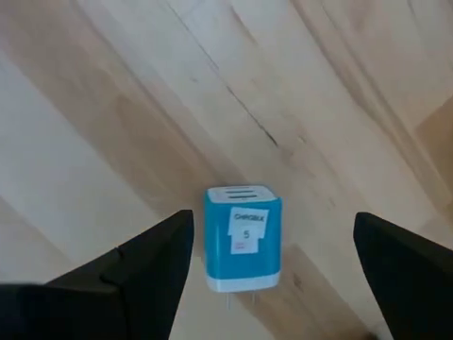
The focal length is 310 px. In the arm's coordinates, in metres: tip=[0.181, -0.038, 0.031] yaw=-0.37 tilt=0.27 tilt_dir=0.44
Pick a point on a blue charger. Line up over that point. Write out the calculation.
Blue charger: pixel (241, 235)
Where the gripper would land: (266, 211)
Offset right in the picture ~ -0.010 m
Offset up in the picture ~ -0.009 m
Picture right, in the arm's axes = (cos(yaw), sin(yaw)) = (cos(-0.37), sin(-0.37)) = (0.932, -0.362)
Picture up, in the arm's axes = (-sin(yaw), cos(yaw)) = (0.362, 0.932)
Move = offset right * picture right + offset up * picture up = -0.010 * (0.932, -0.362) + (-0.009) * (0.362, 0.932) = (-0.013, -0.005) m
Target = tip + move = (0.181, -0.038) + (-0.013, -0.005) = (0.168, -0.043) m
Distance to move = sqrt((-0.013)**2 + (-0.005)**2) = 0.014 m
Lined up to begin with (within 0.02 m)? 0.014 < 0.02, so yes
